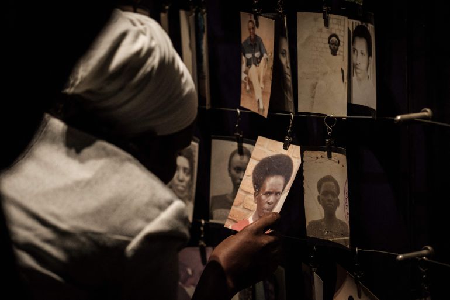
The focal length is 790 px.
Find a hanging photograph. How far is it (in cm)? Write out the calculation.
Position in the image: (256, 62)
Edges: (256, 111), (258, 16)
Apparent size = sqrt((258 - 256)^2 + (111 - 16)^2) = 95 px
Physical size ≈ 13.9 cm
Depth = focal length * physical size / apparent size = 790 * 13.9 / 95 = 115.6 cm
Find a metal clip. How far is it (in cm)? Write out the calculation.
Position in the image: (238, 134)
Edges: (237, 108), (239, 154)
Apparent size = sqrt((239 - 237)^2 + (154 - 108)^2) = 46 px
Physical size ≈ 7.1 cm
Depth = focal length * physical size / apparent size = 790 * 7.1 / 46 = 121.9 cm
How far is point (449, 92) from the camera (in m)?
0.971
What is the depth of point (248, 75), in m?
1.167
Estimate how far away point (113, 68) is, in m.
0.895
